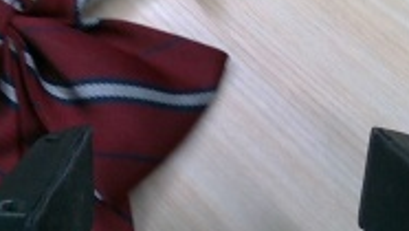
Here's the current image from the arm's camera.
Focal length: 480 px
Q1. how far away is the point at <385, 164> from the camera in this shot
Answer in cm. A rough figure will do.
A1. roughly 9 cm

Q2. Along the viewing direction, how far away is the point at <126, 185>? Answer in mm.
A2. roughly 123 mm

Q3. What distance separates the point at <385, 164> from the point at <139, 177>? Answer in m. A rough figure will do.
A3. roughly 0.06 m

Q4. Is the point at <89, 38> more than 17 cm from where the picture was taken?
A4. no

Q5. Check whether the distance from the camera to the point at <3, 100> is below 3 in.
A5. no

